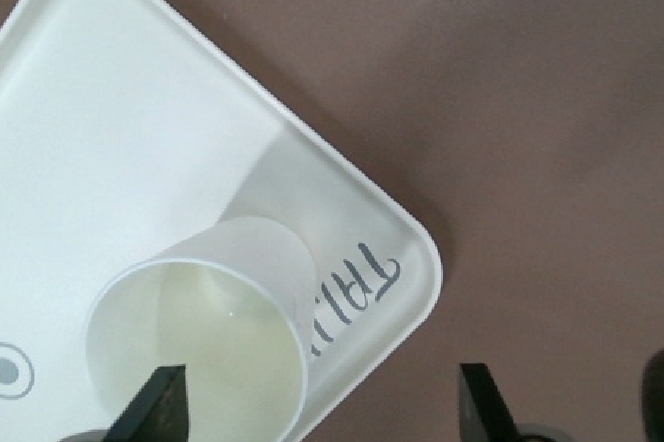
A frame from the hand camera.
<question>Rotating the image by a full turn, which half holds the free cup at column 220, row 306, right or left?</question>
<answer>left</answer>
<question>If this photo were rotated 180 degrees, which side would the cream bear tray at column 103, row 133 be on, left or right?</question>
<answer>right</answer>
